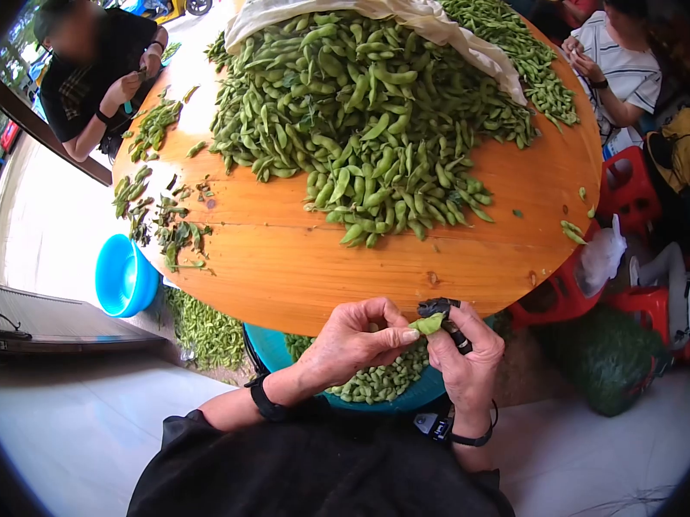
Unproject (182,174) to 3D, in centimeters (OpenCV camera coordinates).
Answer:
(-27.5, -13.7, 36.8)

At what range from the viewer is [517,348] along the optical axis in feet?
3.323

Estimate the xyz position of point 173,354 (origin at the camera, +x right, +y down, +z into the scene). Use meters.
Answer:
(-0.829, 0.477, 1.021)

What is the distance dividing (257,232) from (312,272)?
9.4 centimetres

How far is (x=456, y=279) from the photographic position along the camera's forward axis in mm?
319

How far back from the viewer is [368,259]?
0.331 meters

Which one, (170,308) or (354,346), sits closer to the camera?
(354,346)

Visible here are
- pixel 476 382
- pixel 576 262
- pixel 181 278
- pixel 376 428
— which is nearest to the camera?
pixel 476 382

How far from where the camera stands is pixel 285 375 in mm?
254

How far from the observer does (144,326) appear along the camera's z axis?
1.050m

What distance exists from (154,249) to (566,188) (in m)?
0.706

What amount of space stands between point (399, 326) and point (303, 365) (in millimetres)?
106

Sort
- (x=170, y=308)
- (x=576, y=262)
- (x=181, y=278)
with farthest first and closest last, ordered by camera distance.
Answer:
(x=170, y=308), (x=576, y=262), (x=181, y=278)

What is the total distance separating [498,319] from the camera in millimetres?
1027

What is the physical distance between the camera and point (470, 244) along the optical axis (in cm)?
32.6

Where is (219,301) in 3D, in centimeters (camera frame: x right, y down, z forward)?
(-16.9, 5.9, 32.6)

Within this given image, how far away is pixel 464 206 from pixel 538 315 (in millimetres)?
946

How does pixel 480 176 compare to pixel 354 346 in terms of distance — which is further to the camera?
pixel 480 176

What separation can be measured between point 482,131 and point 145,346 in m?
1.385

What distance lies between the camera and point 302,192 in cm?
34.8

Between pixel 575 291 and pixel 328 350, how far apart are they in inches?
31.94

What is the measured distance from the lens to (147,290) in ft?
3.153

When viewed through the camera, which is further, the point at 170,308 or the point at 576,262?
the point at 170,308
